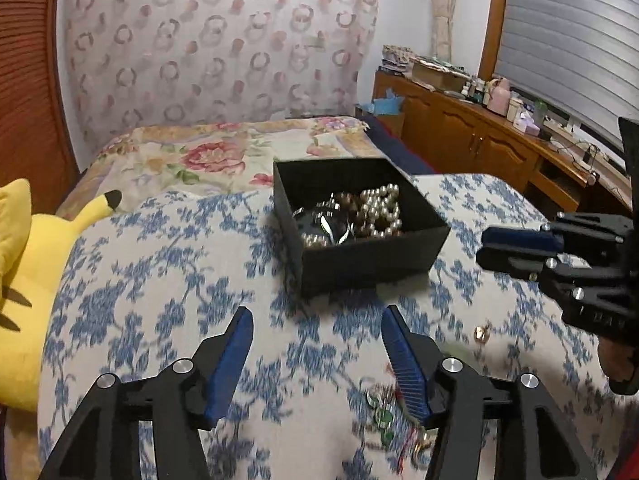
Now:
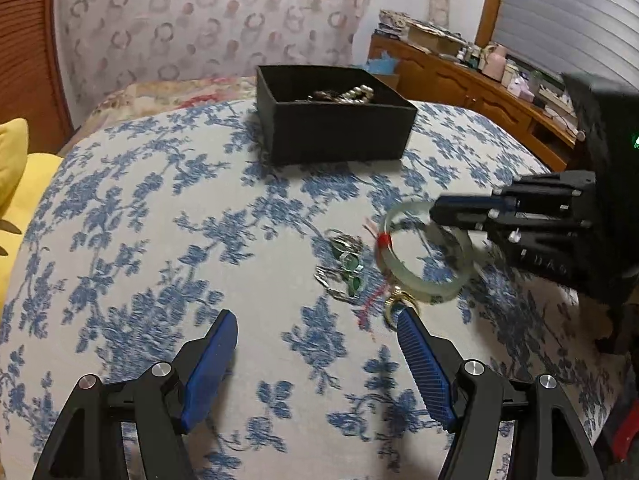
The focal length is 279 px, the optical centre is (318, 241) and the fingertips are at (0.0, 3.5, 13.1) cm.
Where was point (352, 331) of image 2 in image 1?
[385, 476]
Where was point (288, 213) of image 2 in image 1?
[321, 362]
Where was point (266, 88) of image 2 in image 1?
[285, 199]
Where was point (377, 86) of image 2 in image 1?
[402, 182]
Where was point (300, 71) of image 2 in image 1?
[320, 168]
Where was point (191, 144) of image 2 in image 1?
[208, 260]
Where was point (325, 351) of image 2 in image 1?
out of view
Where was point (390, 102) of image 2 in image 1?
[422, 223]
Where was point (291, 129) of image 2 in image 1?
[321, 269]
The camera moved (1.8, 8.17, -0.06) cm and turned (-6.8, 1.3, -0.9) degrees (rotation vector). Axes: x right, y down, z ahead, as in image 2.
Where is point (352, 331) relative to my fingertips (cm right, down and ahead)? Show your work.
In image 1: (385, 476)
Lens distortion: too large to triangulate
Depth ≈ 14.0 cm
Right of the camera ≈ 1.8 cm
Down from the camera ≈ 4.7 cm
Offset = (right, down, depth) - fingertips = (1.8, 4.7, 14.0) - (0.0, 3.5, 13.1) = (1.8, 1.2, 0.9) cm
If I closed now, would that point be between the fingertips? maybe
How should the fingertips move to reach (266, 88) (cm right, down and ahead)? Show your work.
In image 1: (285, 199)
Lens distortion: too large to triangulate
Depth ≈ 20.6 cm
Right of the camera ≈ -4.4 cm
Down from the camera ≈ -12.8 cm
Offset = (right, down, depth) - fingertips = (-4.4, -12.8, 20.6) - (0.0, 3.5, 13.1) = (-4.4, -16.3, 7.5) cm
If I closed now, would that point be between the fingertips? no
